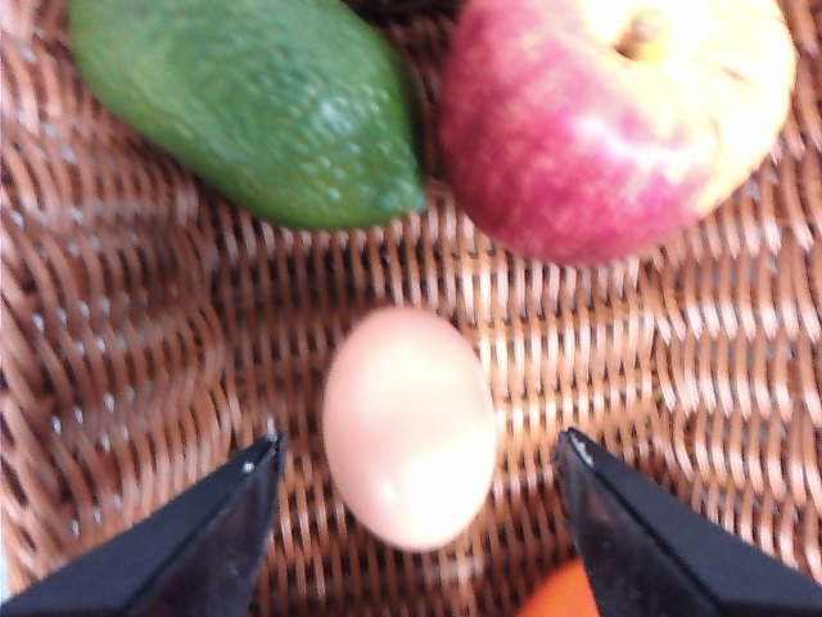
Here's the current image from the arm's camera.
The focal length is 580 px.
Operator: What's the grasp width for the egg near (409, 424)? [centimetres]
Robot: My estimate is 4.2 cm.
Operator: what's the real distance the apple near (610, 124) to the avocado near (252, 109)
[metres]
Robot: Estimated: 0.066 m.
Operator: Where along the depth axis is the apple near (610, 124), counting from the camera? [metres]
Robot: The camera is 0.101 m from the apple near (610, 124).
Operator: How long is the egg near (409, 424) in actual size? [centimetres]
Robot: I make the egg near (409, 424) about 5.9 cm.
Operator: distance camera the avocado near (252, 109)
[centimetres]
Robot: The avocado near (252, 109) sits about 11.2 cm away.
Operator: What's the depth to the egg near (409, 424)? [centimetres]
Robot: Looks like 13.2 cm.
